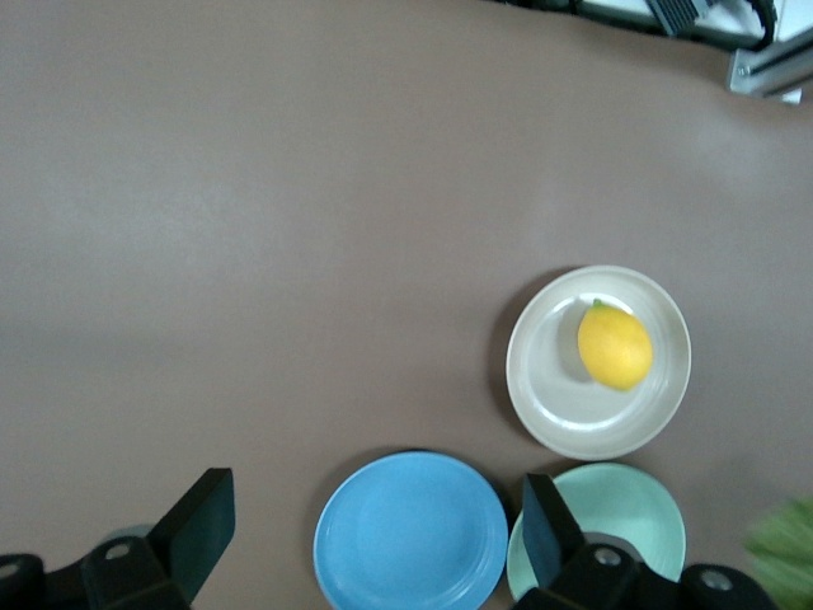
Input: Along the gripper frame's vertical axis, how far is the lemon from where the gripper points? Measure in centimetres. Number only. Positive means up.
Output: 0.9
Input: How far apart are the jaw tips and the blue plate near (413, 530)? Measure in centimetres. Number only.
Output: 38.6
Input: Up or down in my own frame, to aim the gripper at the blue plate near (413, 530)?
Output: down
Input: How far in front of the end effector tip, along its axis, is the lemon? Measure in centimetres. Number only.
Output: 29.4
